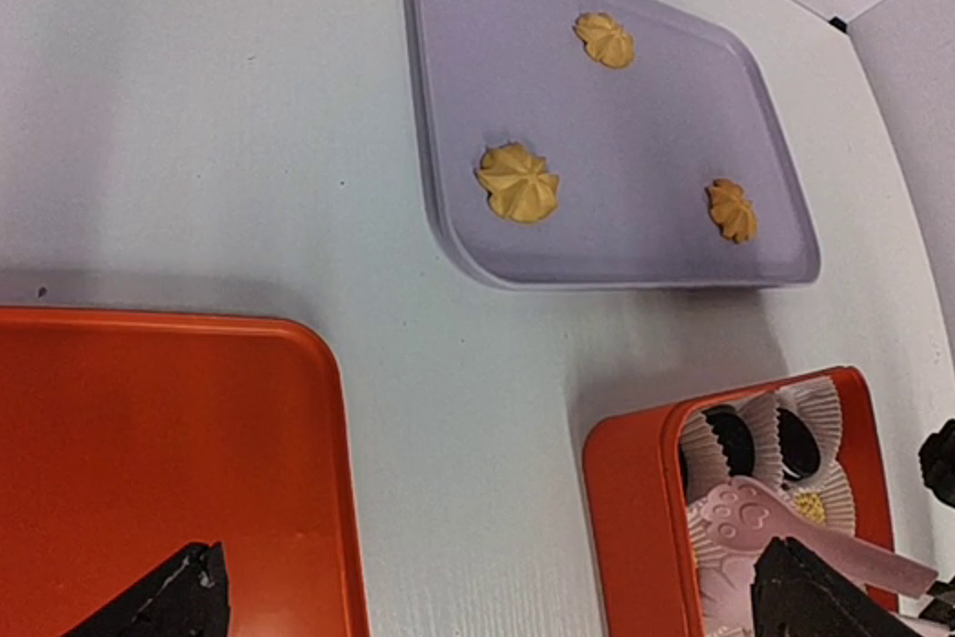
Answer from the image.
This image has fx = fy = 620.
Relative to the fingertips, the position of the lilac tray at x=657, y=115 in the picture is higher.
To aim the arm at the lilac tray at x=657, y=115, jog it 10.7 cm to the right and 1.3 cm up.
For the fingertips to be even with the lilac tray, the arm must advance 33.1 cm.
